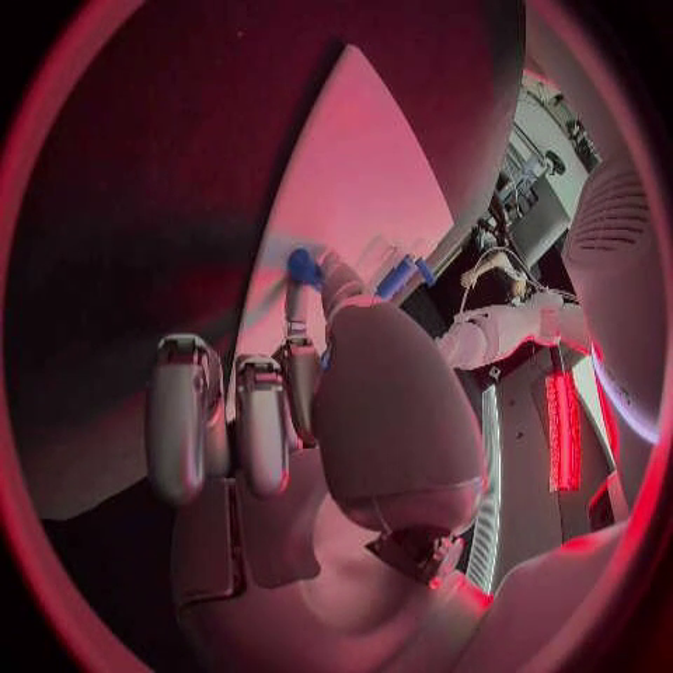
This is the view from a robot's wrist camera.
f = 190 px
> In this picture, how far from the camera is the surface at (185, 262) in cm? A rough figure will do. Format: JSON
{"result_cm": 6}
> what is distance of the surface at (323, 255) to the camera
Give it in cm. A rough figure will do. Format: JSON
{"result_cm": 13}
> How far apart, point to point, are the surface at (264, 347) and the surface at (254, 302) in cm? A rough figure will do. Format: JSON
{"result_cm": 6}
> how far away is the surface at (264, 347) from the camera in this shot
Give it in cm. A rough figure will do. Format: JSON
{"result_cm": 17}
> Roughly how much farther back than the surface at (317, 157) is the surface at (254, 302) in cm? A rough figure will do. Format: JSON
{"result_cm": 5}
